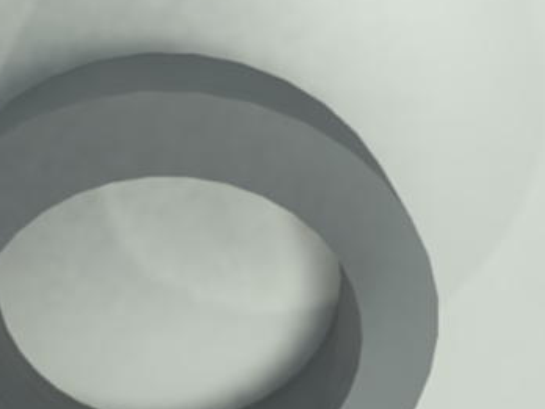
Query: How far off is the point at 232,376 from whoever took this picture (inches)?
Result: 7.3 inches or so.
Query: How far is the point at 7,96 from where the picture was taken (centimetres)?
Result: The depth is 15.0 centimetres.
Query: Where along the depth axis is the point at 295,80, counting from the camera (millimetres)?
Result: I'd say 155 millimetres.
